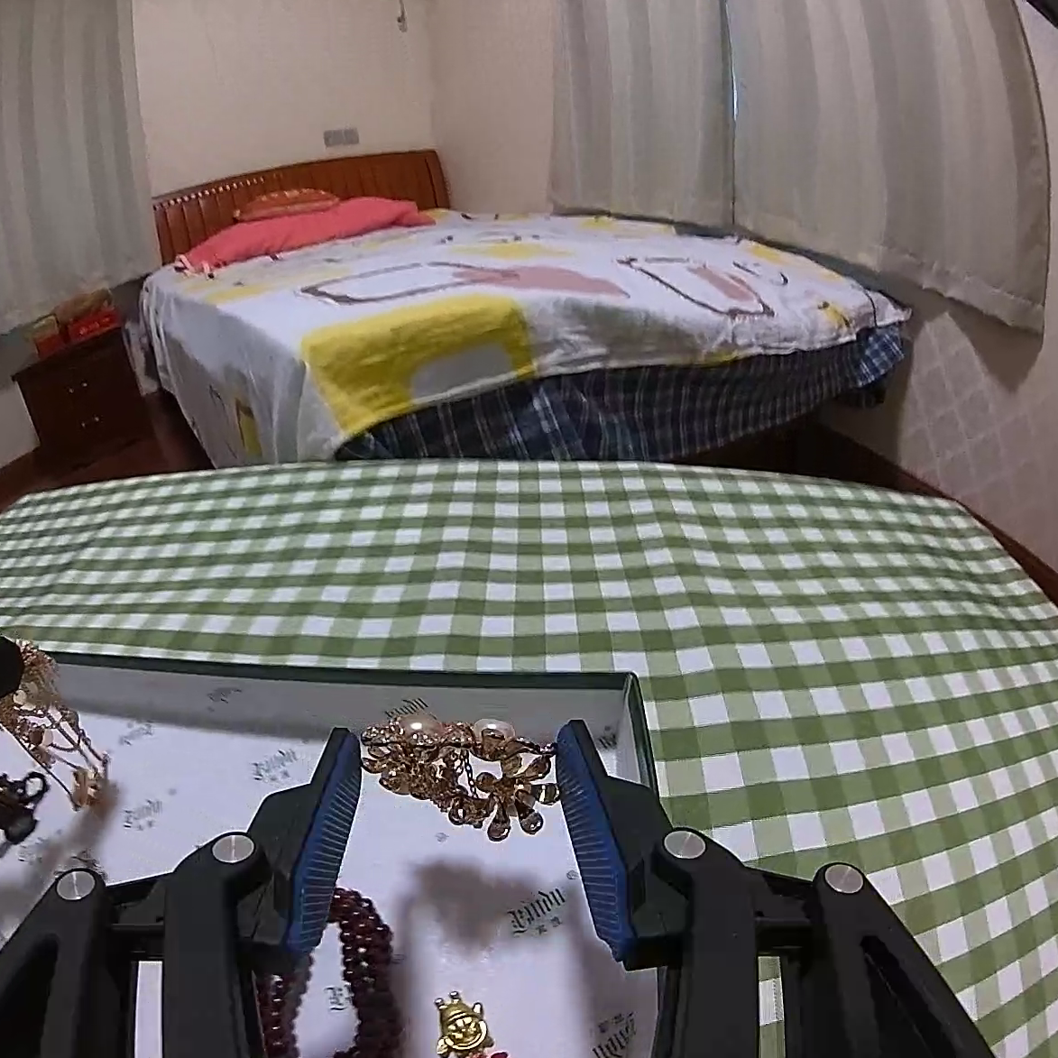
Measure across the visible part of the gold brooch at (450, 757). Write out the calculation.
True size ≈ 3.8 cm
Opposite edges: (385, 723), (538, 803)
Apparent size = √((538 - 385)² + (803 - 723)²) = 173 px
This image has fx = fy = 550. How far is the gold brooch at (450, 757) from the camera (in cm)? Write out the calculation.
Distance = focal length × true size / apparent size = 550 × 3.8 / 173 = 12.1 cm
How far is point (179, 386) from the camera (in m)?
1.225
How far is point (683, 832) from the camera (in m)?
0.077
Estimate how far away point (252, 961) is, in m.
0.061
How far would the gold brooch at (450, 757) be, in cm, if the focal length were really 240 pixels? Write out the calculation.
Distance = focal length × true size / apparent size = 240 × 3.8 / 173 = 5.3 cm
